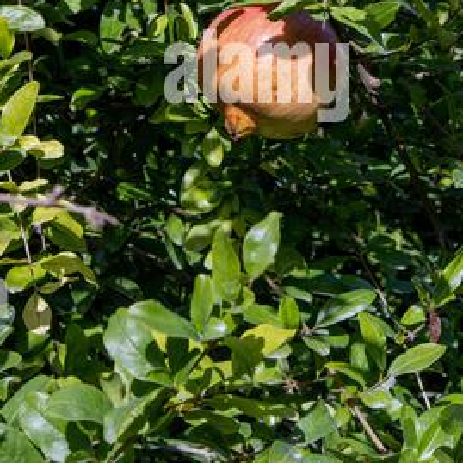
How far is the pomegranate located at [265, 71] from where the picture was taken?
Around 3.8 ft.
Is the spot at pixel [136, 155] farther from the camera than the green leaf located at [43, 429]?
Yes.
the spot at pixel [288, 166] or the spot at pixel [245, 357] nearer to camera
The spot at pixel [245, 357].
Can you measure the green leaf located at [43, 429] to the pomegranate located at [265, 71]?
Around 0.9 ft.
What distance is the spot at pixel [152, 252] from the camera at?
Around 4.7 ft.
Estimate the distance that separates the spot at pixel [152, 252] and the spot at pixel [288, 166].
Around 0.4 ft.
